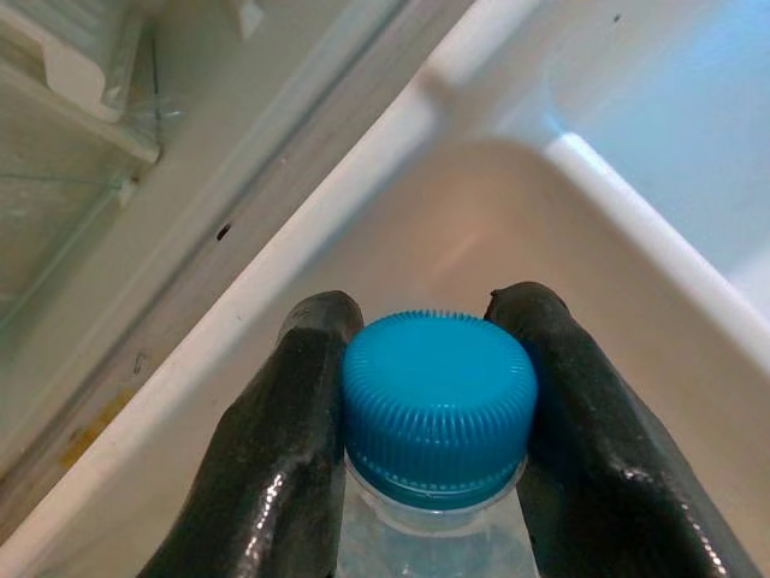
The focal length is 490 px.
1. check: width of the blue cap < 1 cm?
no
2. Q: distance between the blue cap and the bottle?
My estimate is 1.1 cm.
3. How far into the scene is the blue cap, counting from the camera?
Approximately 6.5 cm.
